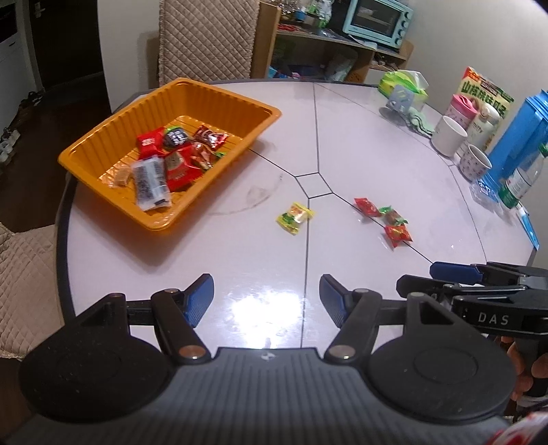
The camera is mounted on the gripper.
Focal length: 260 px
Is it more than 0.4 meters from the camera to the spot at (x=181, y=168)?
No
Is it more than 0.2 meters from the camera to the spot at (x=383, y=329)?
Yes
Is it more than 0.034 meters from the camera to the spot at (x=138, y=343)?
Yes
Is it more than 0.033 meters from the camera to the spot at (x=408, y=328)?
Yes
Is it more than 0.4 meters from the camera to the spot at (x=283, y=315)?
No
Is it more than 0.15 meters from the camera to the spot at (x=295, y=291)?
Yes
